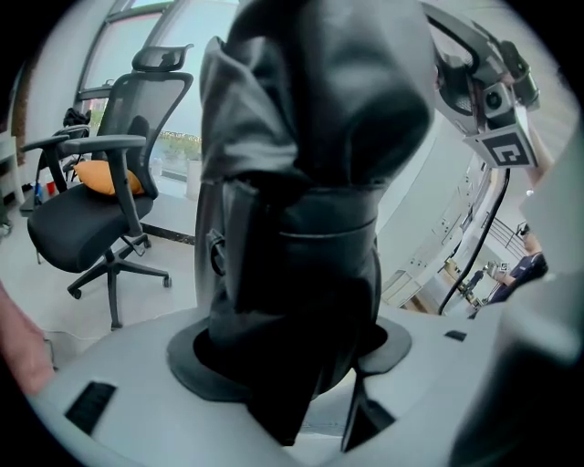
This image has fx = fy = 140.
Pixel (394, 189) appears at a camera distance of 1249 mm.
Relative to the camera, the umbrella at pixel (300, 228) sits at a depth of 57 mm.
Looking through the camera, pixel (402, 265) is about 1084 mm away.
Looking through the camera, pixel (331, 257) is about 61 mm away.
